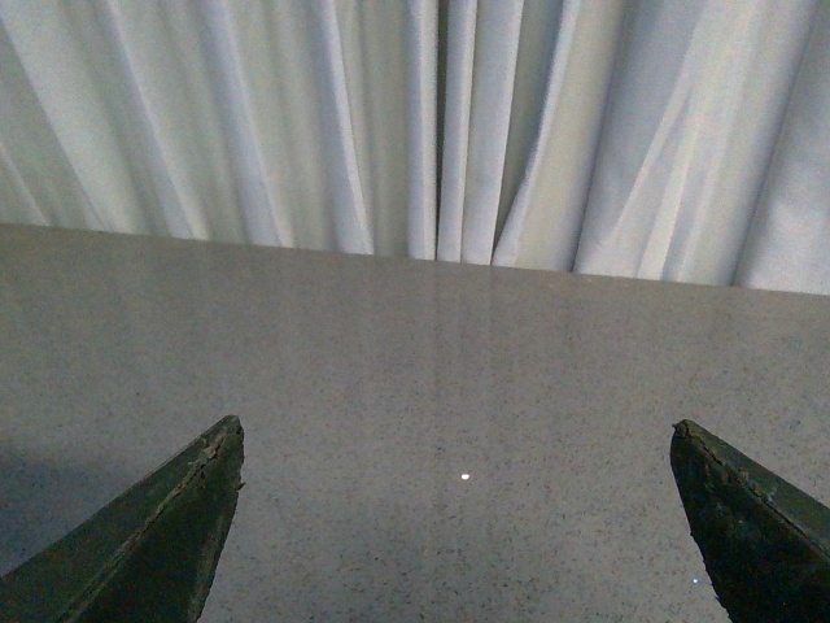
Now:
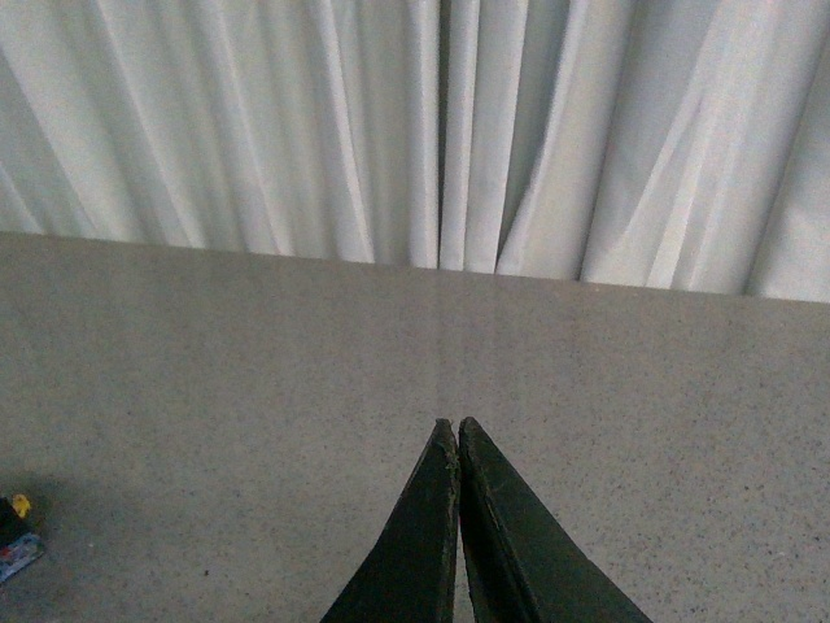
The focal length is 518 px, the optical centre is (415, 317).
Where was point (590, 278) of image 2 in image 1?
[583, 269]
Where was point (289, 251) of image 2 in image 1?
[291, 242]
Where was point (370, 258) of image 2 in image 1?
[369, 250]
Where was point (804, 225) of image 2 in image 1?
[788, 218]
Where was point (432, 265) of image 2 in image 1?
[430, 256]
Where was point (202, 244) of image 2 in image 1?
[206, 236]
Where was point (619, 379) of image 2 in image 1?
[609, 364]
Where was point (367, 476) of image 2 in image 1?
[367, 452]
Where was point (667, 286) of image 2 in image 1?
[657, 277]
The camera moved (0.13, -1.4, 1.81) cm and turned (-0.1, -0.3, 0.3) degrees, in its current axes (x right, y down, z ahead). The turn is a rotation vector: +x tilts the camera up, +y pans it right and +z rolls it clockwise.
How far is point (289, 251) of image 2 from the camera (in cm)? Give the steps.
Match in image 1: (291, 242)
Lens distortion: small
Corrected for the turn = (291, 242) rotated by (0.1, 0.3, -0.3) degrees = (293, 242)
Parallax in y = 242 - 251 = -9 px, too small to triangulate
Depth ≈ 74.1 cm
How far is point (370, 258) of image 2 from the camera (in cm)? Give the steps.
Match in image 1: (369, 250)
Lens distortion: small
Corrected for the turn = (369, 250) rotated by (0.1, 0.3, -0.3) degrees = (371, 249)
Parallax in y = 249 - 258 = -9 px, too small to triangulate
Depth ≈ 70.2 cm
